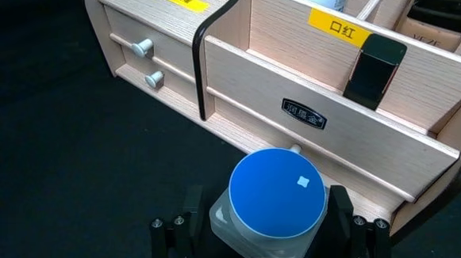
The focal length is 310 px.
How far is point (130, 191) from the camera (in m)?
0.224
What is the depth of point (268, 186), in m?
0.173
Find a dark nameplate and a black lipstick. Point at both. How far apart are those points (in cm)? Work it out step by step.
Dark nameplate: pixel (303, 114), depth ≈ 19.3 cm
Black lipstick: pixel (373, 72), depth ≈ 15.8 cm
Difference in the image plane ≈ 3.8 cm
Depth difference = 19.3 − 15.8 = 3.5 cm
Distance = √(difference in the image plane² + depth difference²) = √(3.8² + 3.5²) = 5.2 cm
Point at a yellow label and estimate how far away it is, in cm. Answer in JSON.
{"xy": [343, 28], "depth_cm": 20.6}
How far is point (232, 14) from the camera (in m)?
0.221
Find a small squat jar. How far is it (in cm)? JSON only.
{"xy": [277, 195], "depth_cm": 16.9}
